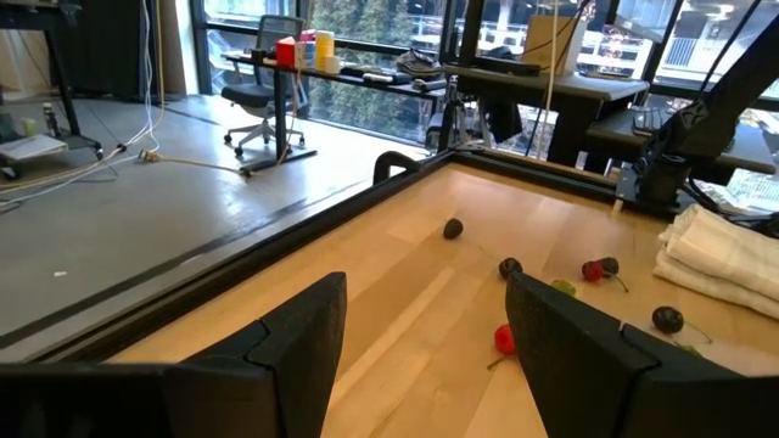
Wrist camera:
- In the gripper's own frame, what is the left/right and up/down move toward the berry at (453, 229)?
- 63 mm to the right and 119 mm down.
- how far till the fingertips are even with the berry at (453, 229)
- 363 mm.
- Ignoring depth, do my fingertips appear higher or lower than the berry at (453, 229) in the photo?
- Lower.
